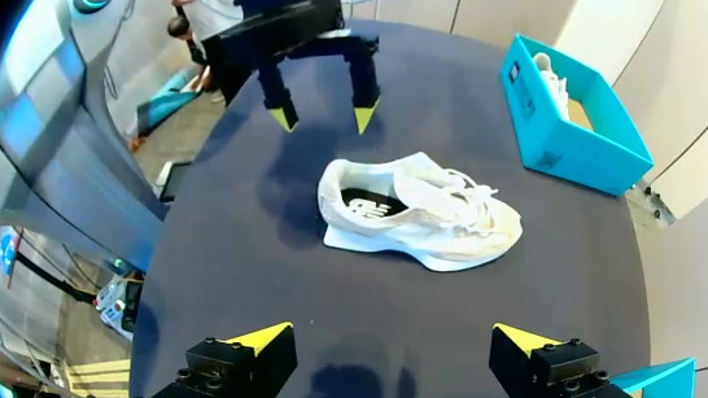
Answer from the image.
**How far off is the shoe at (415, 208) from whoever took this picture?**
29.7 cm

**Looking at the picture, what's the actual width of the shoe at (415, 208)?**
12.2 cm

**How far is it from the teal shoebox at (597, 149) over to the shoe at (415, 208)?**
39.4 cm

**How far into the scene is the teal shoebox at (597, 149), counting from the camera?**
39.5 cm

